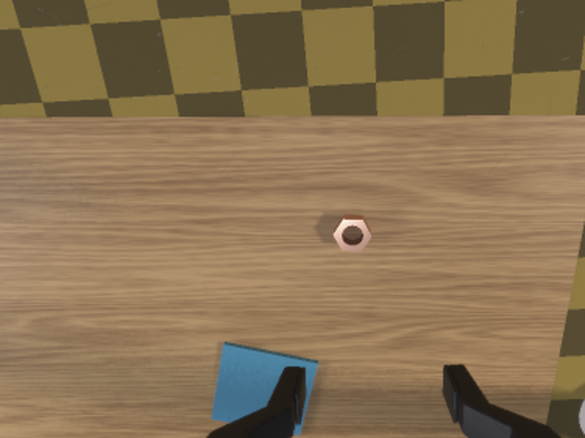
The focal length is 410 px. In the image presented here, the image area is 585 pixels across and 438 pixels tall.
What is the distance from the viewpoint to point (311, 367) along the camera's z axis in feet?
1.191

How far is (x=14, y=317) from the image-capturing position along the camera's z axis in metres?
0.394

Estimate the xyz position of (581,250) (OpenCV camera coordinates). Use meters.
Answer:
(0.234, 0.025, 0.300)

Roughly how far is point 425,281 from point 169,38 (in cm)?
26.0

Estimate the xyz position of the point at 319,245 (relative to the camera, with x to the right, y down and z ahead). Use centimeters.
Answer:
(2.4, 2.2, 33.3)

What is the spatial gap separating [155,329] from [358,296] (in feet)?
0.586

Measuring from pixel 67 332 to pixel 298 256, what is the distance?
0.709 feet

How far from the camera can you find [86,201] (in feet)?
1.153

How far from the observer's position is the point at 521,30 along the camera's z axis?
0.265 m

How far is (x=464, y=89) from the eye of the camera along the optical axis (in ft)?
0.925

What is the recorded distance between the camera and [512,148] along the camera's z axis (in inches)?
11.31

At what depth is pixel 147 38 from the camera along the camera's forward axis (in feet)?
1.009

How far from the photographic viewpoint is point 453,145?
29.4 centimetres
